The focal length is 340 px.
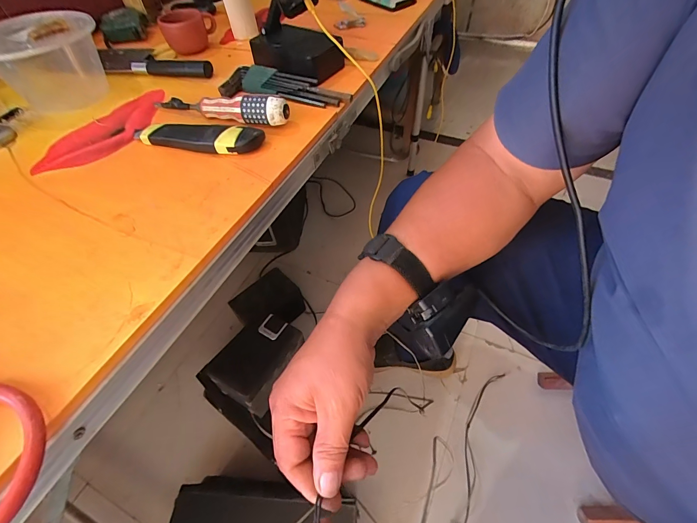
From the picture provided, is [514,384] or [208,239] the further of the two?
[514,384]

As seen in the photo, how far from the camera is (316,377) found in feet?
0.790

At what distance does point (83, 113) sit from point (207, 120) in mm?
193

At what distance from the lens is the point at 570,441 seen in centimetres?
64.8

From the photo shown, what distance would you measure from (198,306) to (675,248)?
0.329m

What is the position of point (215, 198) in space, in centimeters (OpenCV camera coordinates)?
(-13.1, -6.3, 33.4)

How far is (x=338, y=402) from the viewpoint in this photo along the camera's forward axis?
0.235 meters

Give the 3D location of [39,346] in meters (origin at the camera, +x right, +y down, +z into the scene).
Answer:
(-0.218, 0.060, 0.237)

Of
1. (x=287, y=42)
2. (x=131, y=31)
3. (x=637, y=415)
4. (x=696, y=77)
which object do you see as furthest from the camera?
(x=131, y=31)

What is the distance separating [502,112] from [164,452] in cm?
81.3

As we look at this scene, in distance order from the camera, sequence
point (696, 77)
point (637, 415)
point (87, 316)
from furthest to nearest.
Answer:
point (87, 316)
point (637, 415)
point (696, 77)

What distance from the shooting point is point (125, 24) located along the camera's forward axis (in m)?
0.560

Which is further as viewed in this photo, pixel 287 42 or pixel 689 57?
pixel 287 42

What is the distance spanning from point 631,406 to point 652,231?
132 millimetres

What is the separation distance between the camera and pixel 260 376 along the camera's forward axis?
0.545m

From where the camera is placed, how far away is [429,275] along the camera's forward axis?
29.2cm

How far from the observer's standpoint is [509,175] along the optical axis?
11.25 inches

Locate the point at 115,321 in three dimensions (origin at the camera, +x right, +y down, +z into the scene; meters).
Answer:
(-0.172, 0.044, 0.249)

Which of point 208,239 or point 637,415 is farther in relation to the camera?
point 208,239

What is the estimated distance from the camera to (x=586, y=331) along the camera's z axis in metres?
0.287

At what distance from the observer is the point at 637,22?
178 mm

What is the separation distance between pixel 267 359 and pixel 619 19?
55.7 cm

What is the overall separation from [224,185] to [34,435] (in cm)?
24.1
